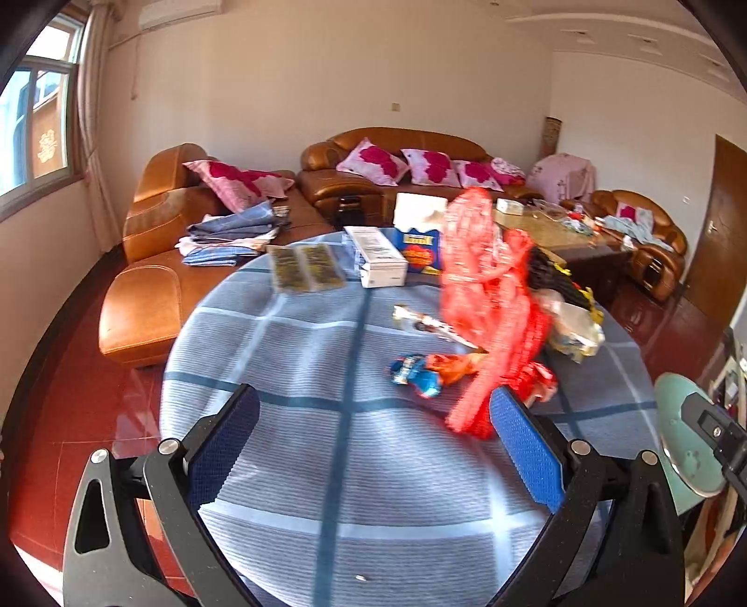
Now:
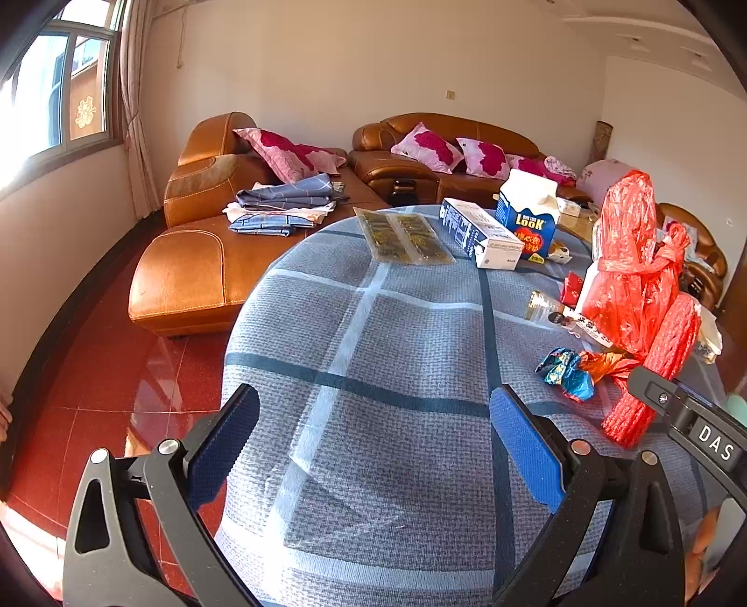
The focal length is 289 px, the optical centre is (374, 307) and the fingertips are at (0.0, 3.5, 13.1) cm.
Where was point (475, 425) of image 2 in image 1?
[325, 416]
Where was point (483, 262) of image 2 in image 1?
[369, 282]
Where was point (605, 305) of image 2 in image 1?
[455, 312]
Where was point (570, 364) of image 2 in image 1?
[415, 367]
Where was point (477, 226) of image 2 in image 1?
[364, 251]
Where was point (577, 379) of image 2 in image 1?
[425, 378]
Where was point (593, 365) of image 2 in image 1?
[444, 366]
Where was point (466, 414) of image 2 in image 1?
[319, 408]
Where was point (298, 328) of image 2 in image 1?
[209, 351]
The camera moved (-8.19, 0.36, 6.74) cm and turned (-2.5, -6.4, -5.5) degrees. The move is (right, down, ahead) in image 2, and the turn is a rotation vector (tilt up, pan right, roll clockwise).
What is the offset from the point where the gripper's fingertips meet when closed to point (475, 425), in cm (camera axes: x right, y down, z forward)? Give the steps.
Match in image 1: (325, 416)
Lens distortion: too large to triangulate
Depth by eye ≈ 15.2 cm
Right of the camera ≈ 6.0 cm
Down from the camera ≈ 6.9 cm
From the fingertips = (right, down, depth) - fingertips = (6.0, 6.9, 15.2) - (0.0, 3.5, 13.1) = (6.0, 3.4, 2.1) cm
Between the fingers? no
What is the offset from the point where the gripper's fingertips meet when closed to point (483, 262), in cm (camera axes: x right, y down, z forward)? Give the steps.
Match in image 1: (369, 282)
Lens distortion: too large to triangulate
Depth by eye ≈ 29.9 cm
Right of the camera ≈ 12.1 cm
Down from the camera ≈ -4.9 cm
From the fingertips = (right, down, depth) - fingertips = (12.1, -4.9, 29.9) - (0.0, 3.5, 13.1) = (12.1, -8.4, 16.8) cm
Between the fingers? no
